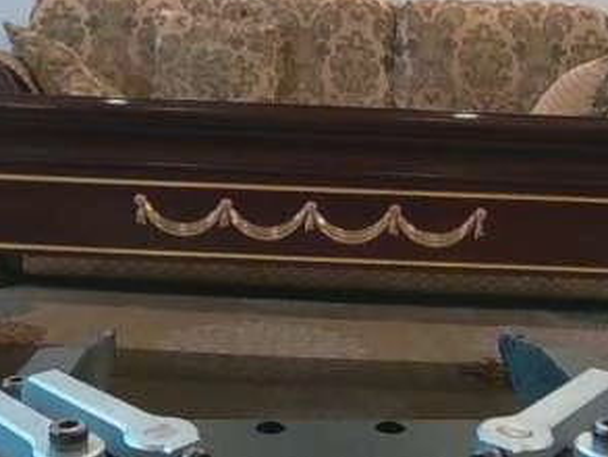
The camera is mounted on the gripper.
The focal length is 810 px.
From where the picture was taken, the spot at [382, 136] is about 40.9 inches away.
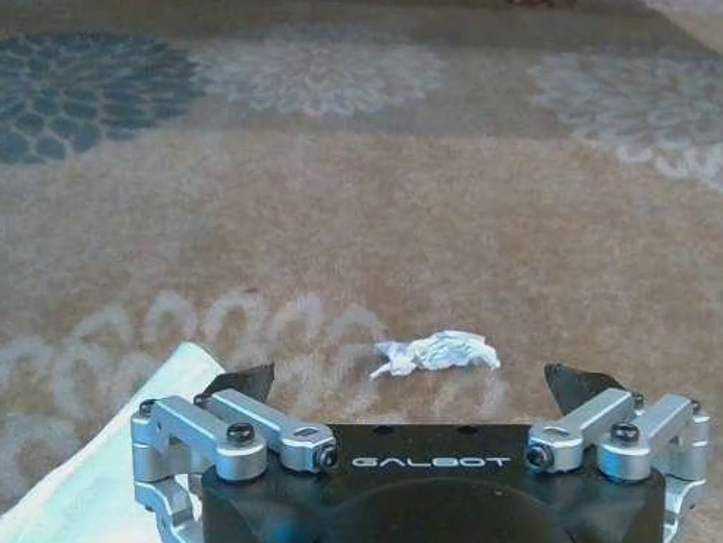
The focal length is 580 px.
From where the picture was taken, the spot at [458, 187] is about 21.0 inches away.
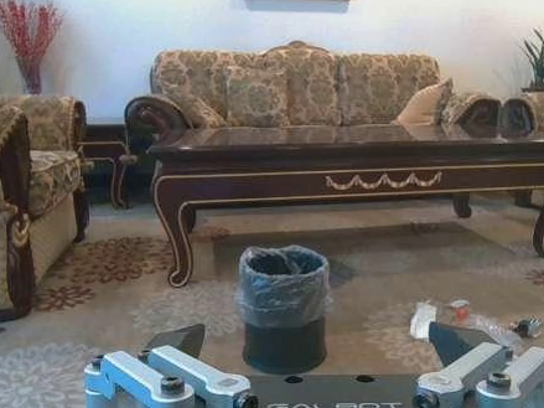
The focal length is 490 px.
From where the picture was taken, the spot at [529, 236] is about 91.7 inches away.
